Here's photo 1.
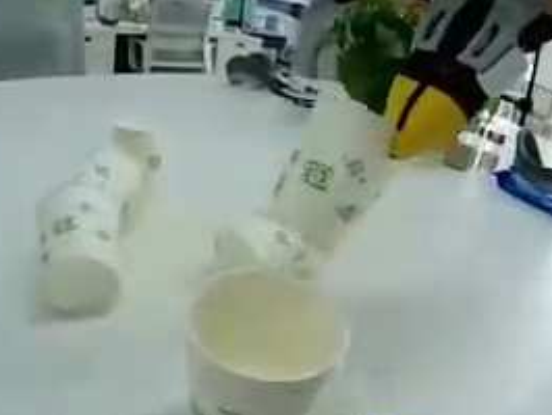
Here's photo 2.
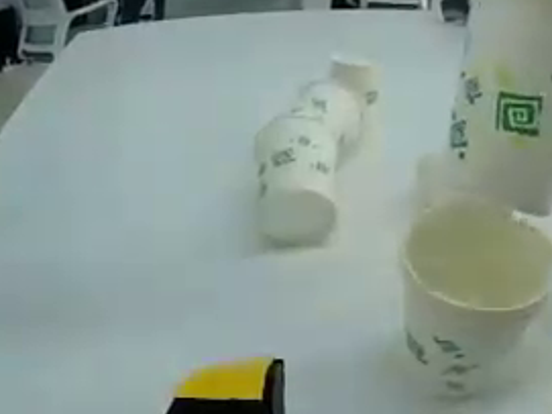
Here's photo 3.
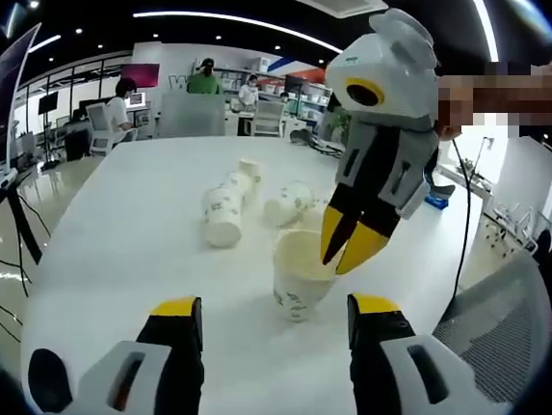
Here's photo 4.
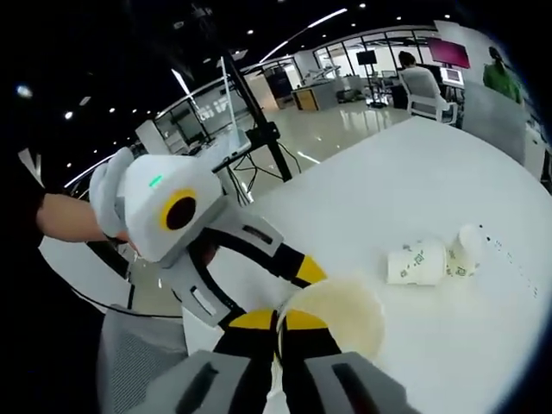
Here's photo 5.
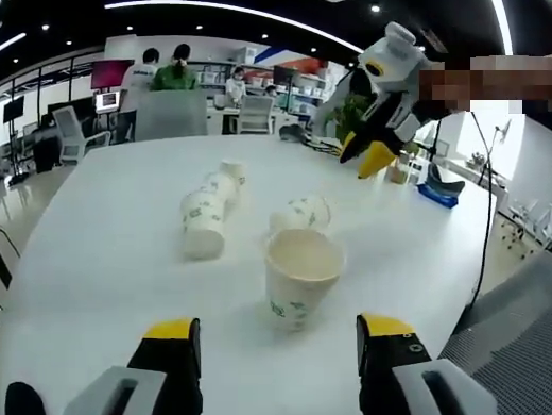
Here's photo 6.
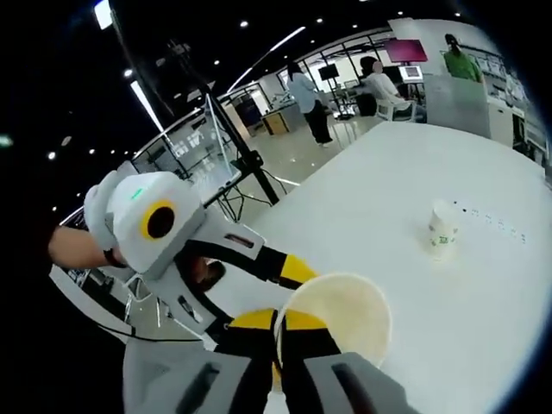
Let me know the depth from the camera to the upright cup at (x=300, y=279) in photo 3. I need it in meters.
0.170m or so.

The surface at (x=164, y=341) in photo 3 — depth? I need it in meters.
Close to 0.061m.

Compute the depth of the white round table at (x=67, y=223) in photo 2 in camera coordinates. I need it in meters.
That's 0.360m.

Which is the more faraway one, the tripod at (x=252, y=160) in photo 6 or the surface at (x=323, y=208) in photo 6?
The tripod at (x=252, y=160) in photo 6 lies farther out.

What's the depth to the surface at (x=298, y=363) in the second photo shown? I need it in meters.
It's 0.238m away.

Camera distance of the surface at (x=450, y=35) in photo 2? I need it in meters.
Maybe 0.879m.

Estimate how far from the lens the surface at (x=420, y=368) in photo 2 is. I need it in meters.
I'd say 0.217m.

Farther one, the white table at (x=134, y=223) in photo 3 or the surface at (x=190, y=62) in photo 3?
The surface at (x=190, y=62) in photo 3, I'd say.

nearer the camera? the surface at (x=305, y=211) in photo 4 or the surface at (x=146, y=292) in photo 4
Pretty sure it's the surface at (x=305, y=211) in photo 4.

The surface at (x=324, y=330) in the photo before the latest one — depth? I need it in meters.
It's roughly 0.216m from the lens.

